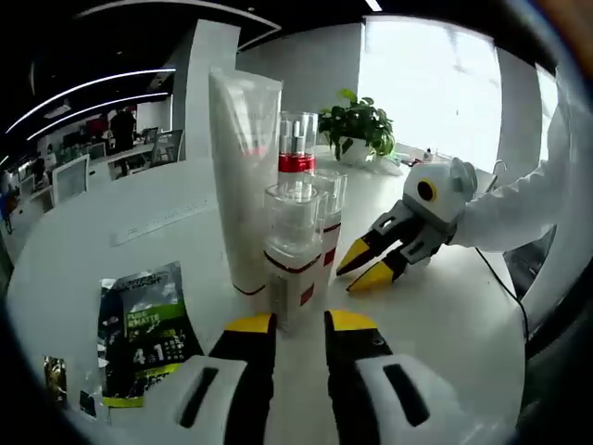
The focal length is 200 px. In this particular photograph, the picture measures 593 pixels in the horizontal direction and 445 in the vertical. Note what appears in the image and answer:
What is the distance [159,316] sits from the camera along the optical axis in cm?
13.4

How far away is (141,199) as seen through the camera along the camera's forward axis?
0.363 metres

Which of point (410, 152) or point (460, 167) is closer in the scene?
point (460, 167)

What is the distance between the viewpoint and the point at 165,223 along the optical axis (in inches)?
11.09

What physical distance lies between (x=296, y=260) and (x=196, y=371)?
73mm

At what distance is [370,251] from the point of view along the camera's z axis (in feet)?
0.697

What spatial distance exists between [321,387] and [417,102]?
8.085ft

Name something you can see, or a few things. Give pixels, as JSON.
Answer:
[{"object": "white table", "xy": [83, 250]}]

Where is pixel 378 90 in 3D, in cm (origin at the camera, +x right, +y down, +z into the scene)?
(94.5, -158.9, 181.2)

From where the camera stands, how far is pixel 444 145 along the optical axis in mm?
1582

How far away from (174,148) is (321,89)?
6.408 feet

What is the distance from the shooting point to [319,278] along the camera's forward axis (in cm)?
16.9

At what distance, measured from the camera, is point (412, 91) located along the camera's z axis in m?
1.561

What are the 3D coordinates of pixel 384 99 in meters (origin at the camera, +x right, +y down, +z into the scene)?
(1.000, -1.461, 1.827)

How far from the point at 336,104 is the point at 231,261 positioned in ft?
8.463

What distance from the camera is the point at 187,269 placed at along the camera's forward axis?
20.0 centimetres

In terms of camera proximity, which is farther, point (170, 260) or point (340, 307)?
point (170, 260)

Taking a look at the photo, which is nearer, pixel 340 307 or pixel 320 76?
pixel 340 307
